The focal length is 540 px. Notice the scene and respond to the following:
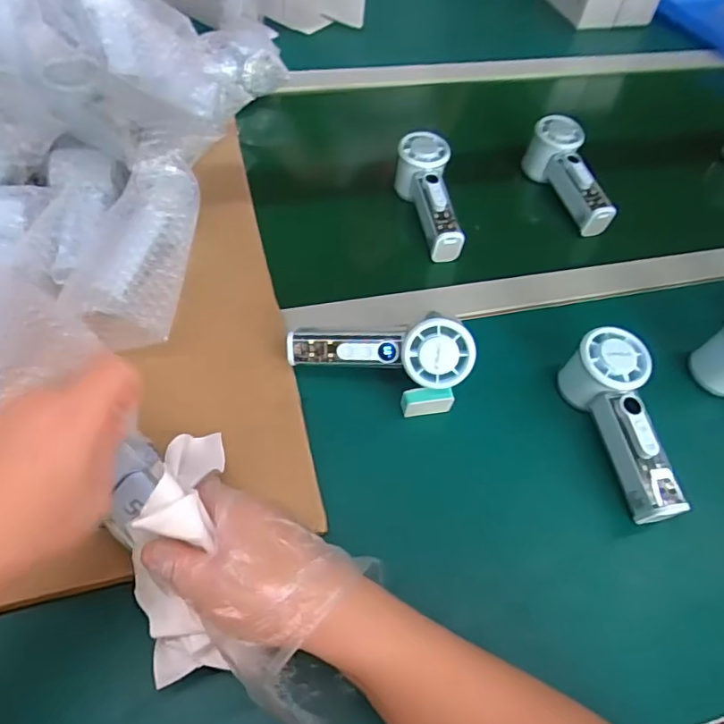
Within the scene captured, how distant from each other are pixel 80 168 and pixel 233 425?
300mm

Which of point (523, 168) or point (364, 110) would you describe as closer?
point (523, 168)

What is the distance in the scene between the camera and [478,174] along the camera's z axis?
735 millimetres

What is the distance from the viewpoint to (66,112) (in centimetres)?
52.9

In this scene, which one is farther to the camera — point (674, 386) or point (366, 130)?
point (366, 130)

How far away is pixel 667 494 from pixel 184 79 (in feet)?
2.034

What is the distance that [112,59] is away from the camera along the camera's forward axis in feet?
1.873

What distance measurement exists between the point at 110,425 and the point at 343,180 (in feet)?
4.177

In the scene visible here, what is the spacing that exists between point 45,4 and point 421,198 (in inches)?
17.96

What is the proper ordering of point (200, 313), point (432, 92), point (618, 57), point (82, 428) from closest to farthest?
point (82, 428), point (200, 313), point (618, 57), point (432, 92)

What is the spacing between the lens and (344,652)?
27.6cm

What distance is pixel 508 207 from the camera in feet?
2.309

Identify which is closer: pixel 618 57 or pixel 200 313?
pixel 200 313

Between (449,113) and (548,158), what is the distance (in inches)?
28.58

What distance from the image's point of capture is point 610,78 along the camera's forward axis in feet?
3.303

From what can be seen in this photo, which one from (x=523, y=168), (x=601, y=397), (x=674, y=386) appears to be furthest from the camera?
(x=523, y=168)

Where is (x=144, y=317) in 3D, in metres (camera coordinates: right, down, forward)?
(-0.171, -0.035, 0.421)

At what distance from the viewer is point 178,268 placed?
46.5 centimetres

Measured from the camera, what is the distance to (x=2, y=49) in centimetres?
53.3

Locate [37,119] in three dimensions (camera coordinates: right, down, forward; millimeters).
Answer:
(-324, -243, 536)

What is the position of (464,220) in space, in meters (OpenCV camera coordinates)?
(0.145, -0.201, 0.761)

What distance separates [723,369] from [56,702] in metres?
0.563

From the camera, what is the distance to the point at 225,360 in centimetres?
46.2
